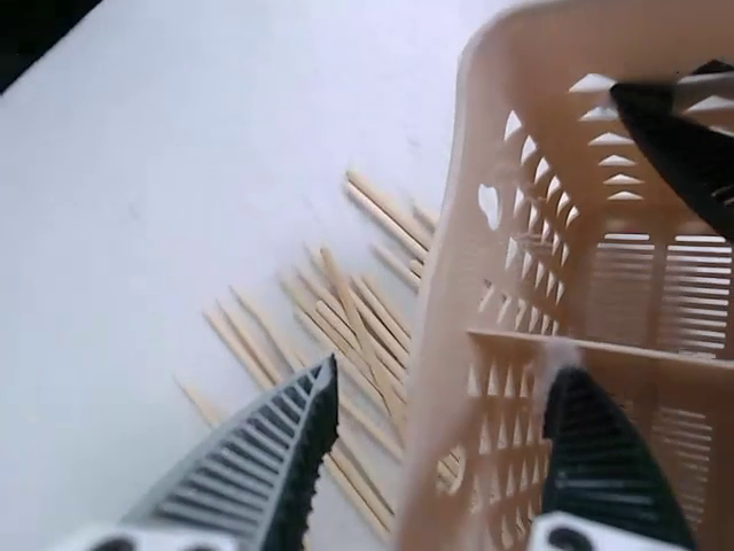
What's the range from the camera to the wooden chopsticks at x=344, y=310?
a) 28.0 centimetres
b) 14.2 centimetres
a
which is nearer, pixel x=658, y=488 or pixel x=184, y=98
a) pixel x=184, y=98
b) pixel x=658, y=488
b
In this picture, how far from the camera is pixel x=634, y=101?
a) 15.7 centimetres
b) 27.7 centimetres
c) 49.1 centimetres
a
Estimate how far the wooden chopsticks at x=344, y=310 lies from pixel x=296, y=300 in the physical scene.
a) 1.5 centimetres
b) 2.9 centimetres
b
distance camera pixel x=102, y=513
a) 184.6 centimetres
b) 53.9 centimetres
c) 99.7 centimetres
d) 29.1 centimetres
d
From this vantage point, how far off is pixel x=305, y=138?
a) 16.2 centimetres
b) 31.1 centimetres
b
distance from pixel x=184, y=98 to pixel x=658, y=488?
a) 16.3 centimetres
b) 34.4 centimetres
b
